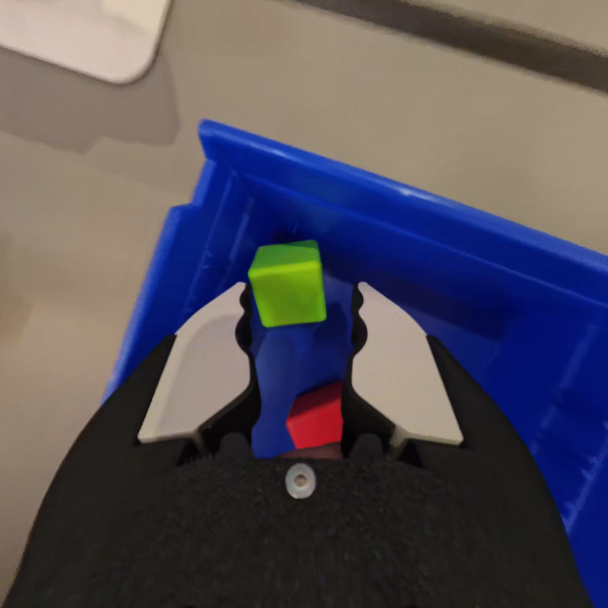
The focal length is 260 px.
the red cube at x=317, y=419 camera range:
15.7 cm.
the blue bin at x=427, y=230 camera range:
10.7 cm.
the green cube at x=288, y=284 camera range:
13.8 cm.
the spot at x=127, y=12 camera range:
19.5 cm.
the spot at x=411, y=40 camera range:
18.3 cm.
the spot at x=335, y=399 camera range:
16.1 cm.
